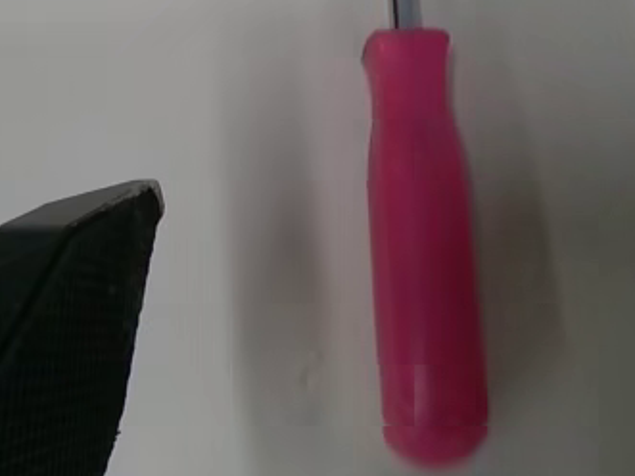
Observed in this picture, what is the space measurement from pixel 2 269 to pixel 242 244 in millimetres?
88

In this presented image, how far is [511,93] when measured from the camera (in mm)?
165

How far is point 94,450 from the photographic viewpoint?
0.268ft

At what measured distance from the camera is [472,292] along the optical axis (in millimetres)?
146

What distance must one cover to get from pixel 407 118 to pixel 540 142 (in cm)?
3.4

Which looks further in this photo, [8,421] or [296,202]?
[296,202]

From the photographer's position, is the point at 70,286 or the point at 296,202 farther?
the point at 296,202

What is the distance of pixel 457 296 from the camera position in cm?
14.3

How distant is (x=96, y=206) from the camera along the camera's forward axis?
84 millimetres

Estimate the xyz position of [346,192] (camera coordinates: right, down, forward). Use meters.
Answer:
(0.006, -0.010, 0.159)

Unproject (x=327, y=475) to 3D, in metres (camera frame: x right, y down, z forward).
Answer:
(0.002, 0.045, 0.150)

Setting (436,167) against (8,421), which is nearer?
(8,421)

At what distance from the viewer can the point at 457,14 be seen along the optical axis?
16.6 cm

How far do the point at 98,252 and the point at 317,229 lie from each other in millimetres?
81

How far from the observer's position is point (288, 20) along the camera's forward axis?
16.4 centimetres

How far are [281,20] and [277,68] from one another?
0.45 inches

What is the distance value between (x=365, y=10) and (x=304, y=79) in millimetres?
22

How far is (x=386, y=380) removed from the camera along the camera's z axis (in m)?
0.145

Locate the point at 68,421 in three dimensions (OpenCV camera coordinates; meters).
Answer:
(-0.023, 0.017, 0.074)

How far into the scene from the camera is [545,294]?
15.7 cm

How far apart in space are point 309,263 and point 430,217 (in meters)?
0.028
